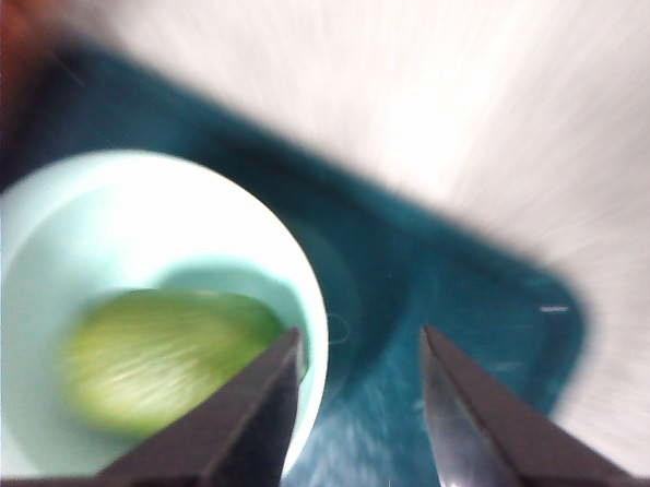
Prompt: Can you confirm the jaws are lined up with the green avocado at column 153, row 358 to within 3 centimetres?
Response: nope

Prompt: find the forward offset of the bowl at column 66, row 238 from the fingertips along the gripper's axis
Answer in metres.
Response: 0.068

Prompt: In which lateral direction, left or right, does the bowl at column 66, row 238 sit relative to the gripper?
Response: left

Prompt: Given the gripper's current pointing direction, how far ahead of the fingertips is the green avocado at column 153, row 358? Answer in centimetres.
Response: 3.0

